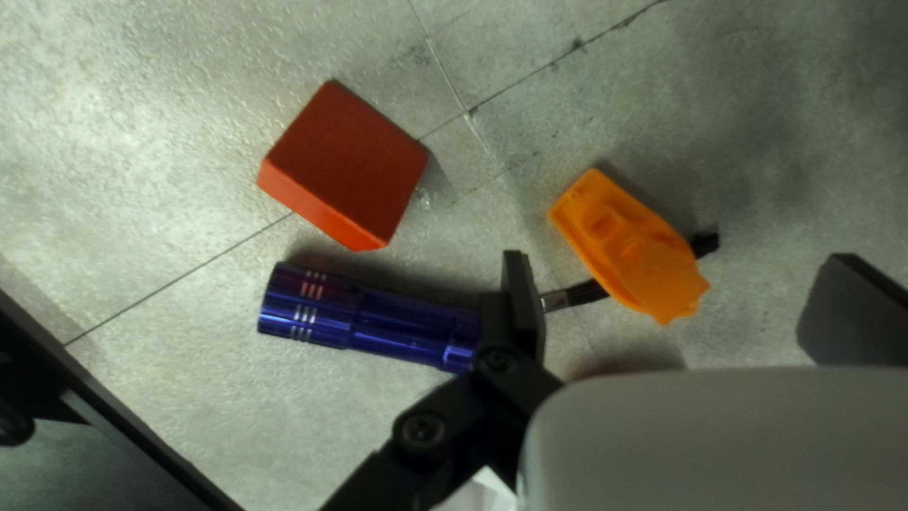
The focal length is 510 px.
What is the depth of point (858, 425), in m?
0.071
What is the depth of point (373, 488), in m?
0.089
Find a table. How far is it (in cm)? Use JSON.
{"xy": [142, 171], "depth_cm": 16.3}
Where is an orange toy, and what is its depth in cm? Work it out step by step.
Position in the image: (629, 248)
Endpoints: (563, 193), (696, 309)
Apparent span = √((696 - 563)² + (309 - 193)²) = 176 px
True span ≈ 5.8 cm
Distance from the camera = focal length × true span / apparent span = 510 × 5.8 / 176 = 16.8 cm
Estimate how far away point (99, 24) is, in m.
0.145
